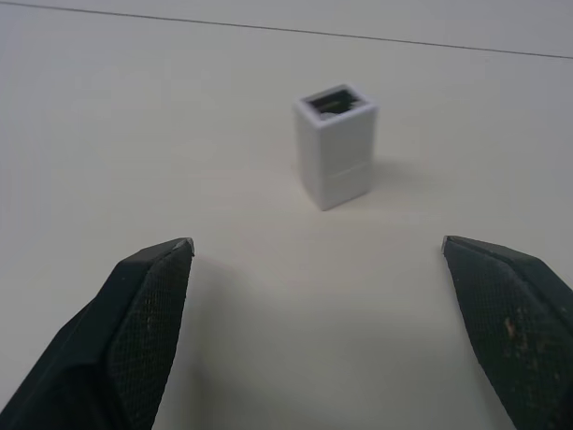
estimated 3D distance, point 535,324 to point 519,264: 1.2 centimetres
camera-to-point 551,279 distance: 6.6 centimetres
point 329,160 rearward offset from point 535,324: 5.0 centimetres
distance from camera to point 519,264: 7.0 centimetres
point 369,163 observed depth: 12.1 centimetres
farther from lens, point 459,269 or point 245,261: point 245,261
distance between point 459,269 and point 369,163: 4.5 centimetres
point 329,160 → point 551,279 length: 6.5 centimetres
